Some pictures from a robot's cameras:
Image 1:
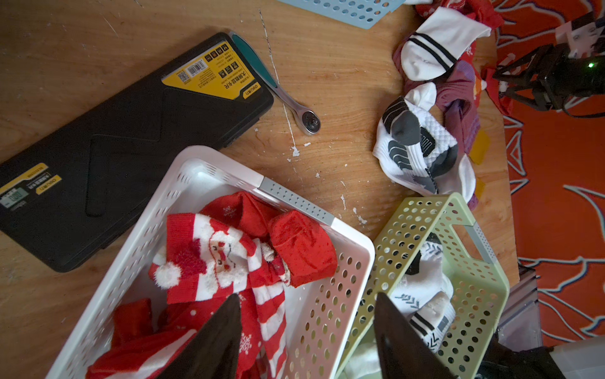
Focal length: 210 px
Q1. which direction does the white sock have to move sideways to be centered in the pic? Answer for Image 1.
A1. left

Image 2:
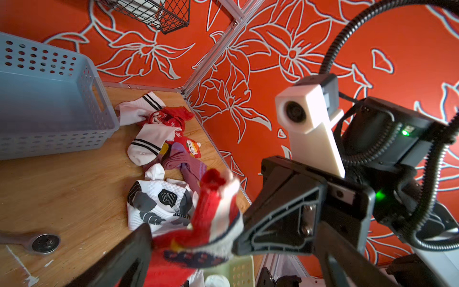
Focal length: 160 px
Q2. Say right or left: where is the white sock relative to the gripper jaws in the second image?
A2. left

